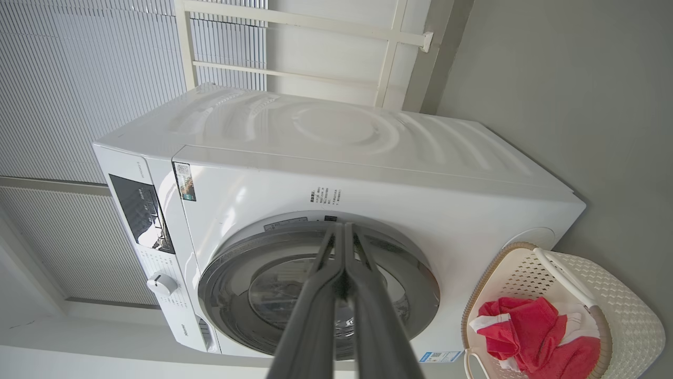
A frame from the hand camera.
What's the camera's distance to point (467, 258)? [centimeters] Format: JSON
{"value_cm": 49.8}
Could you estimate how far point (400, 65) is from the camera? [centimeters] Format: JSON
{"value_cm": 112.3}
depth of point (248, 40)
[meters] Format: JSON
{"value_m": 1.072}
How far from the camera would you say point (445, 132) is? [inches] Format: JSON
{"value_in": 24.3}
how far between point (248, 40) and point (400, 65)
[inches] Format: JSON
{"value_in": 25.8}
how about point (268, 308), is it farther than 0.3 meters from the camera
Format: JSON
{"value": true}
